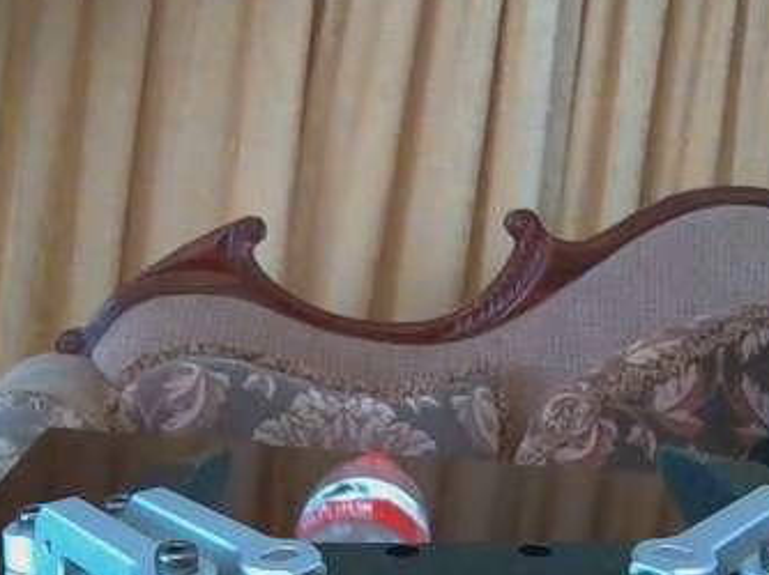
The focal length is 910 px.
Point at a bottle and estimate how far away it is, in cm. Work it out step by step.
Pixel: (362, 502)
Edge pixels: (307, 497), (422, 497)
Apparent span = 422 - 307 = 115 px
True span ≈ 5.5 cm
Depth = focal length * true span / apparent span = 910 * 5.5 / 115 = 43.5 cm
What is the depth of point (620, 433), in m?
1.617
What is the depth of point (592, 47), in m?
2.424
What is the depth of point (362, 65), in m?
2.341
